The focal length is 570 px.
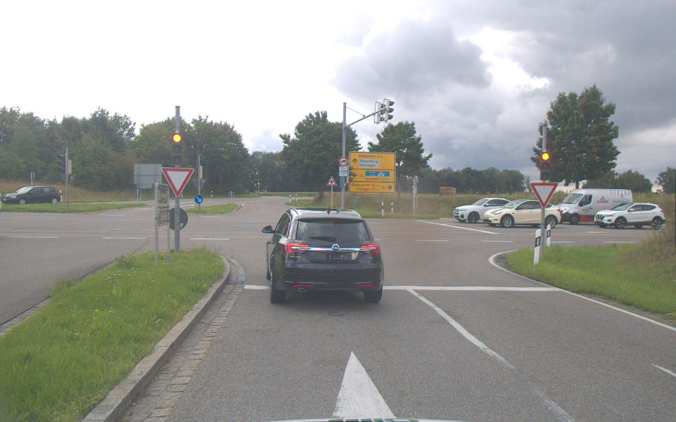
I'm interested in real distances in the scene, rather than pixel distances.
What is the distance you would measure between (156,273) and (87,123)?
77073mm

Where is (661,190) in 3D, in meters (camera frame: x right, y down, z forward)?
(35.25, -1.76, 63.06)

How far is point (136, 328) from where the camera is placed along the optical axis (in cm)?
614

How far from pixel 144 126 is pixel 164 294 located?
74.1 meters

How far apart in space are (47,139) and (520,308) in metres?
77.9

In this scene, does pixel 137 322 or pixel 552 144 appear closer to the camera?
pixel 137 322

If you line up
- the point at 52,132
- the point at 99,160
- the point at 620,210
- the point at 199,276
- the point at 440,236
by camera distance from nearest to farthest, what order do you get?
the point at 199,276 < the point at 440,236 < the point at 620,210 < the point at 99,160 < the point at 52,132

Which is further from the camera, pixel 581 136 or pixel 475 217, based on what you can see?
pixel 581 136

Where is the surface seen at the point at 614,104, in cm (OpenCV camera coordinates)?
(2426, -874, 5079)

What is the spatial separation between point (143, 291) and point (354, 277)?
10.1ft

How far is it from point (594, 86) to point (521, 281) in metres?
44.8

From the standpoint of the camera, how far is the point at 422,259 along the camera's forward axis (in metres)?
16.8

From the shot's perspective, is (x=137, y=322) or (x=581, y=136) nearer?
(x=137, y=322)

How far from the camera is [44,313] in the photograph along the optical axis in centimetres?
678

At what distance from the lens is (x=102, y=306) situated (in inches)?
286

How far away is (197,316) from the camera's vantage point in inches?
282

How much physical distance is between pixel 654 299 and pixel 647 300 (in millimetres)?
455

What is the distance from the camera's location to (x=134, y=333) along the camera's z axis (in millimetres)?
6010

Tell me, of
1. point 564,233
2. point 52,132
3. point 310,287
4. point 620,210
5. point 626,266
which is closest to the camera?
point 310,287

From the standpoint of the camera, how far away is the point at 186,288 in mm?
8776

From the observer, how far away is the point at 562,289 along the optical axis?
1129 cm

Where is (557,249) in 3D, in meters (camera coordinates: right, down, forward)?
(7.55, 1.40, 20.04)

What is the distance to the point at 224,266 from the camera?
40.8 ft
